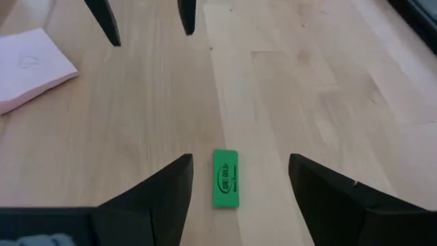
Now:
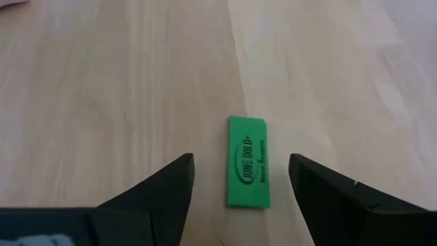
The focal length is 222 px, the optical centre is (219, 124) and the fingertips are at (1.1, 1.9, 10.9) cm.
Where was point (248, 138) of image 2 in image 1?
[226, 164]
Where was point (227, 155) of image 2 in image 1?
[212, 175]
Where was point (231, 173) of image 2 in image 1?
[215, 187]
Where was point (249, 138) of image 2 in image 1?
[227, 164]
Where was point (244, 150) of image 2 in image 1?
[223, 172]
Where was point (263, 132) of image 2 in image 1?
[236, 160]
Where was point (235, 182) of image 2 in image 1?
[217, 192]
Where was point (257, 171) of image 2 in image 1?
[231, 185]
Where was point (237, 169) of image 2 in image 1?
[219, 184]
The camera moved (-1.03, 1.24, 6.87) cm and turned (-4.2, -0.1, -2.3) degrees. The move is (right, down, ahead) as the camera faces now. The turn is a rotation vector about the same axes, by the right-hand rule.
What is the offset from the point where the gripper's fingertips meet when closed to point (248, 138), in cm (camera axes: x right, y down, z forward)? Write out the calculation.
Same point in image 1: (226, 164)
Lens distortion: small
Without the rotation = (226, 164) rotated by (4.2, 0.1, 2.3) degrees = (225, 148)
Shift in x = 225 - 248 = -23 px
Pixels from centre = 225 - 219 = 6 px
Depth = (focal length * move right - pixels from centre * move ahead) / shift = (222 * (-1.03) - 6 * 6.87) / (-23) = (-228.66 - 41.22) / (-23) = -269.88 / (-23) = 11.7 cm
Right of the camera = (x - centre x) * depth / focal length = (248 - 219) * 11.7 / 222 = 1.5 cm
Down from the camera = (y - centre y) * depth / focal length = (138 - 124) * 11.7 / 222 = 0.7 cm
Offset = (right, down, depth) - fingertips = (1.5, 0.7, 11.7) - (1.1, 1.9, 10.9) = (0.4, -1.2, 0.8) cm
Between the fingers? maybe
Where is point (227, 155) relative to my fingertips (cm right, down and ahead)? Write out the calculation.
Same point in image 1: (212, 175)
Lens distortion: small
Without the rotation = (212, 175) rotated by (4.2, 0.1, 2.3) degrees = (211, 158)
Shift in x = 211 - 227 = -16 px
Pixels from centre = 211 - 219 = -8 px
Depth = (focal length * move right - pixels from centre * move ahead) / shift = (222 * (-1.03) - (-8) * 6.87) / (-16) = (-228.66 - (-54.96)) / (-16) = -173.7 / (-16) = 10.9 cm
Right of the camera = (x - centre x) * depth / focal length = (227 - 219) * 10.9 / 222 = 0.4 cm
Down from the camera = (y - centre y) * depth / focal length = (155 - 124) * 10.9 / 222 = 1.5 cm
Offset = (right, down, depth) - fingertips = (0.4, 1.5, 10.9) - (1.1, 1.9, 10.9) = (-0.7, -0.4, 0.0) cm
Between the fingers? yes
